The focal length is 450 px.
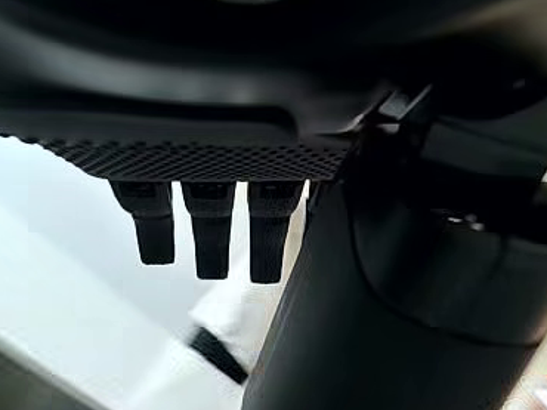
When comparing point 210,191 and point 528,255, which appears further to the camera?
point 210,191

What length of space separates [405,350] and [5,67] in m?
0.060

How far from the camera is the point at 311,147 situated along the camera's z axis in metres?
0.073

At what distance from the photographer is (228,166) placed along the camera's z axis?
0.266ft

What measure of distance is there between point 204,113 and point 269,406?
48 mm

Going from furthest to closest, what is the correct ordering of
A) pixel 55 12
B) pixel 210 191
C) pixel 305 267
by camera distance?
pixel 210 191, pixel 305 267, pixel 55 12

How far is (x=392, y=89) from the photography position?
5.6cm

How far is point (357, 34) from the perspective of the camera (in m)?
0.050

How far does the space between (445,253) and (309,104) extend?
0.080 feet

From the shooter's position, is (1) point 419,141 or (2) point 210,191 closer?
(1) point 419,141

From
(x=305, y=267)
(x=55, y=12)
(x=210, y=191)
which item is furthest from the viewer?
(x=210, y=191)

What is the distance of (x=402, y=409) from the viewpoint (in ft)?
0.208

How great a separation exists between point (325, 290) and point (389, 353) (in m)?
0.012

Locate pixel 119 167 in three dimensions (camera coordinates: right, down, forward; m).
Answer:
(-0.030, -0.007, 0.087)

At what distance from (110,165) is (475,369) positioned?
7.1 cm

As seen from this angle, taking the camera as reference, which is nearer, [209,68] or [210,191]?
[209,68]

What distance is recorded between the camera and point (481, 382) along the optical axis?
62 mm

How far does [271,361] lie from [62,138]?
4.9cm

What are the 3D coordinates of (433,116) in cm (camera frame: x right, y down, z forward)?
(1.8, -1.0, 5.6)

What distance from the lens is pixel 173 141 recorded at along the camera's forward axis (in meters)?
0.066

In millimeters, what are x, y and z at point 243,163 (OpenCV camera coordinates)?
(-5, -7, 83)

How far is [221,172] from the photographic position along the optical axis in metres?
0.086

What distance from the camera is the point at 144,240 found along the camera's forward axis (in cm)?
15.0
